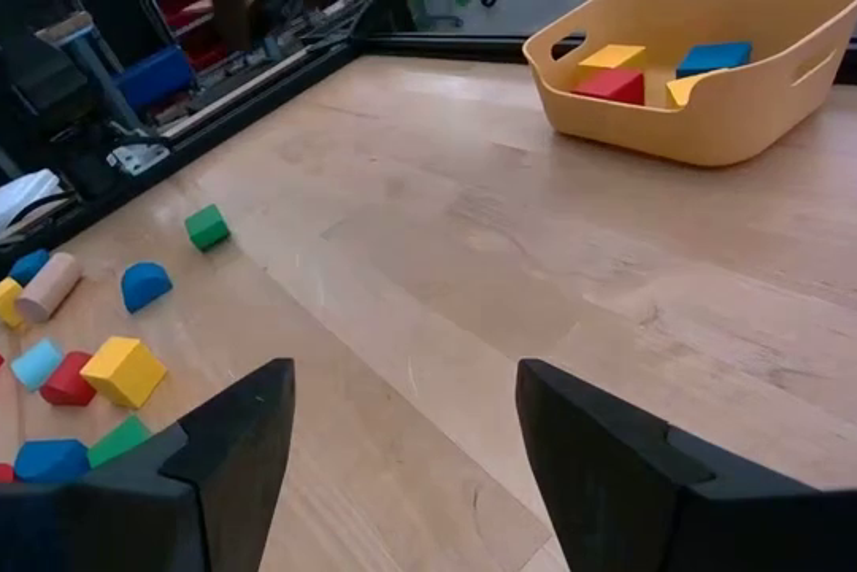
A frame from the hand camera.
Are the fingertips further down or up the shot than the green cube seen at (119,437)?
up

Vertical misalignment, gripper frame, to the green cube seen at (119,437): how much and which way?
down 10.6 cm

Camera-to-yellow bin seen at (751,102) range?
approximately 24.3 cm

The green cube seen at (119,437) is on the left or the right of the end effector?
left

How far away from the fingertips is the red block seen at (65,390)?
approximately 29.1 cm

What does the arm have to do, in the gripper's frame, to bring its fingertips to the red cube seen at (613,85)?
right 14.6 cm, up 6.1 cm, forward 24.2 cm

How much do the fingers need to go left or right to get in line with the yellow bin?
right 17.6 cm

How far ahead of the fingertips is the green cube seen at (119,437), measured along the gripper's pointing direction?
approximately 12.0 cm

